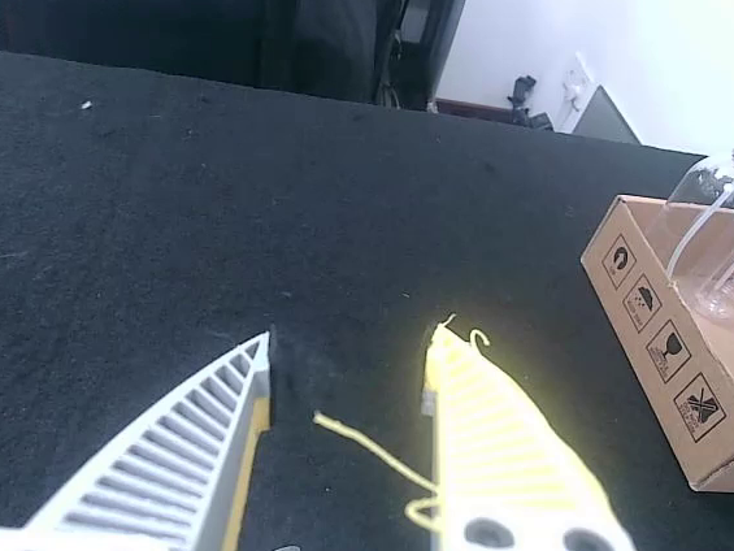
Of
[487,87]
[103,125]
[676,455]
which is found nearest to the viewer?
[676,455]

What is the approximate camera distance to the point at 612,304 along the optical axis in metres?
0.347

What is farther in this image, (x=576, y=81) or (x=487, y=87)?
(x=487, y=87)

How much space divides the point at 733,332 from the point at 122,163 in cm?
38.6

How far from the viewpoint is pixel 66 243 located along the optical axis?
0.305m

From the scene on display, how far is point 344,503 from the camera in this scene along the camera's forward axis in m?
0.239

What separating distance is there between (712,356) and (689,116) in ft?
3.229

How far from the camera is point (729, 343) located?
1.176 feet

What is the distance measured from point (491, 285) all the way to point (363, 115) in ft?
0.617

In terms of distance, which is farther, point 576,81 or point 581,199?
point 576,81

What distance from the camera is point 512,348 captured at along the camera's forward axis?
1.041 feet

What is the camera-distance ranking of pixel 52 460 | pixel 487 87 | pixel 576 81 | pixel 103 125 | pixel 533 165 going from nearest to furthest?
pixel 52 460, pixel 103 125, pixel 533 165, pixel 576 81, pixel 487 87

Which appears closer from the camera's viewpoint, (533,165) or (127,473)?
(127,473)

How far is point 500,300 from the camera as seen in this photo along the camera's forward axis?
13.44 inches

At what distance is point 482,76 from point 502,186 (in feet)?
5.025

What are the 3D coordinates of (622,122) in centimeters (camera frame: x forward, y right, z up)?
(130.4, 55.6, 33.3)

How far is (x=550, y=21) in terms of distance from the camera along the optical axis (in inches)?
65.59

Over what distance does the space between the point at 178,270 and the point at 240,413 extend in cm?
22.0

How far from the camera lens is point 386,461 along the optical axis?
25.6cm

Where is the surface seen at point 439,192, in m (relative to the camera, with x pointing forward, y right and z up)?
(0.406, 0.050, 0.057)

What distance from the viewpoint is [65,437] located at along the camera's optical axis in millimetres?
234

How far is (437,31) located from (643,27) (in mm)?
677

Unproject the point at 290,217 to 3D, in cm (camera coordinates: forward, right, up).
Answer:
(35.6, -4.7, 3.5)
